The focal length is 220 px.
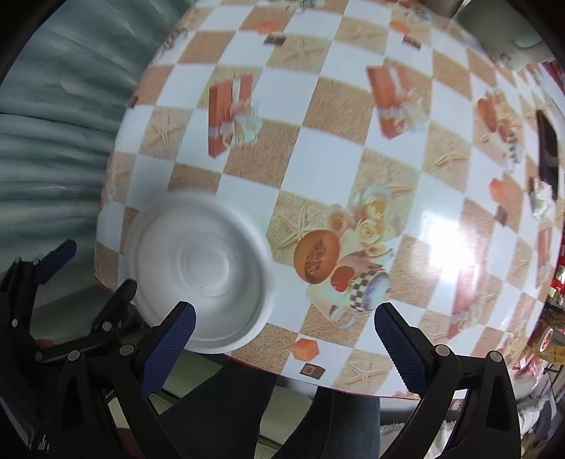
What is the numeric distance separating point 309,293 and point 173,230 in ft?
0.46

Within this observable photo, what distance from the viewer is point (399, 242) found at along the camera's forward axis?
0.17 metres

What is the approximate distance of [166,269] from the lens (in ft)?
0.64

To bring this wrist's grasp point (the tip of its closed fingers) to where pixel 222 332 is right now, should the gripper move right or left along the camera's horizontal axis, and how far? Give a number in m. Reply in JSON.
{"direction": "left", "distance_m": 0.058}

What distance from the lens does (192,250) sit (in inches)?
7.50

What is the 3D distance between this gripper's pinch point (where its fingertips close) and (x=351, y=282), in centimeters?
7.7

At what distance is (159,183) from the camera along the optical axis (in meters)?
0.19

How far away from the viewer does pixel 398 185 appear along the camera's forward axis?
6.56 inches

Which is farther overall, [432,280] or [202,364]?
[202,364]

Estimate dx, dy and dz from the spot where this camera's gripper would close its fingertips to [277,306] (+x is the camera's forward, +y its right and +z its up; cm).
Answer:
(5.9, -0.6, -2.3)

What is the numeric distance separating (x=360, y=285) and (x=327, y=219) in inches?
2.51

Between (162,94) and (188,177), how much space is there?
116 millimetres

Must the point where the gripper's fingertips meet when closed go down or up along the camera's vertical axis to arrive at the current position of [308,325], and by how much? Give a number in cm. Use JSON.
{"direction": "down", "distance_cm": 4.2}

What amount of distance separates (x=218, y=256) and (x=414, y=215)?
179 mm

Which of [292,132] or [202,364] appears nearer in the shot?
[292,132]

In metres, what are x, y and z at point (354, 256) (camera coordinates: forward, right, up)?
(0.177, 0.061, -0.014)

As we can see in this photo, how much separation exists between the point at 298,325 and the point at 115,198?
0.24 m

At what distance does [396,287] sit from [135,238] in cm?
26.5

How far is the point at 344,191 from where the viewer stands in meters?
0.17

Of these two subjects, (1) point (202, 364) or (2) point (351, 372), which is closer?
(2) point (351, 372)

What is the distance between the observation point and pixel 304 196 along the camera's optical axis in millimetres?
177

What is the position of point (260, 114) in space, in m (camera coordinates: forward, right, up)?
(0.174, -0.020, 0.114)

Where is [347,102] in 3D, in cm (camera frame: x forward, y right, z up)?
(16.4, 5.9, 12.5)

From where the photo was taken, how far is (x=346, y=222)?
0.17 meters

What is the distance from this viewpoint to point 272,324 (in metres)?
0.19
